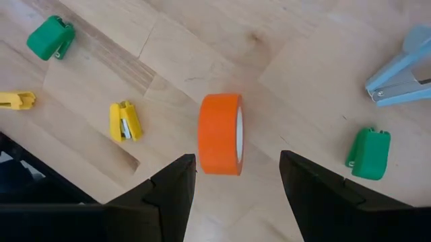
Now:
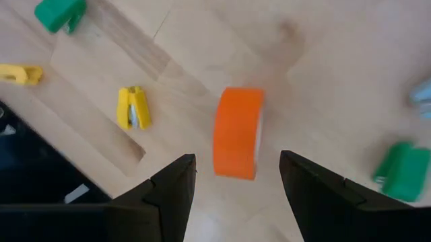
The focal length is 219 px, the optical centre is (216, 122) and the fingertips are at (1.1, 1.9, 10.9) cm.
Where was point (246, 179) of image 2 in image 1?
[234, 175]
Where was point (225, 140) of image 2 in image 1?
[209, 140]
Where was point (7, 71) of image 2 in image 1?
[3, 99]
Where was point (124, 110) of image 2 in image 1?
[117, 125]
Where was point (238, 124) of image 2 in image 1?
[218, 125]
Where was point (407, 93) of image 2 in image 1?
[363, 85]
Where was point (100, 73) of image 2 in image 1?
[91, 92]
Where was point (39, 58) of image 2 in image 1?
[32, 84]
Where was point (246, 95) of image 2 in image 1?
[223, 100]
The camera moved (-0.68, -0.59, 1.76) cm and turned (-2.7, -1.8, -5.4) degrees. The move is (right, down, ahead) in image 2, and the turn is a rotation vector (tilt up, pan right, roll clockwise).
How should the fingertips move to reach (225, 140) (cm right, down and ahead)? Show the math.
Match in image 1: (209, 140)
Lens distortion: small
With the camera's turn undone = (209, 140) rotated by (2.7, 1.8, 5.4) degrees = (215, 129)
Disparity in y = 129 - 140 = -11 px
Pixels from centre = 129 - 122 = 7 px
Depth = (focal length · move down - pixels from centre · move ahead) / disparity = (219 · (-0.59) - 7 · 1.76) / (-11) = (-129.21 - 12.32) / (-11) = -141.53 / (-11) = 12.9 cm
Right of the camera = (x - centre x) · depth / focal length = (225 - 216) · 12.9 / 219 = 0.5 cm
Down from the camera = (y - centre y) · depth / focal length = (140 - 122) · 12.9 / 219 = 1.1 cm
Offset = (right, down, depth) - fingertips = (0.5, 1.1, 12.9) - (1.1, 1.9, 10.9) = (-0.6, -0.8, 2.0) cm
Between the fingers? no
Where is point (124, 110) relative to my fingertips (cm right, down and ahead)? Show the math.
Match in image 1: (117, 125)
Lens distortion: small
With the camera's turn undone = (117, 125) rotated by (2.7, 1.8, 5.4) degrees = (126, 106)
Disparity in y = 106 - 110 = -4 px, too small to triangulate
Depth by eye ≈ 19.2 cm
Right of the camera = (x - centre x) · depth / focal length = (124 - 216) · 19.2 / 219 = -8.1 cm
Down from the camera = (y - centre y) · depth / focal length = (110 - 122) · 19.2 / 219 = -1.1 cm
Offset = (right, down, depth) - fingertips = (-8.1, -1.1, 19.2) - (1.1, 1.9, 10.9) = (-9.2, -3.0, 8.3) cm
Between the fingers? no
